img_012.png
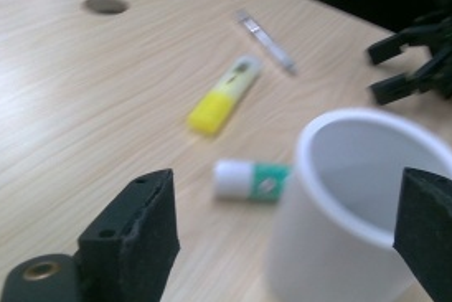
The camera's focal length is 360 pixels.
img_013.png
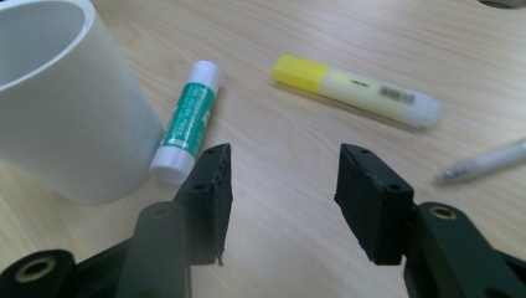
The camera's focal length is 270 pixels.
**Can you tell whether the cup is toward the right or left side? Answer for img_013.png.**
left

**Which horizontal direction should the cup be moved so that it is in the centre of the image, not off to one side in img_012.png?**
left

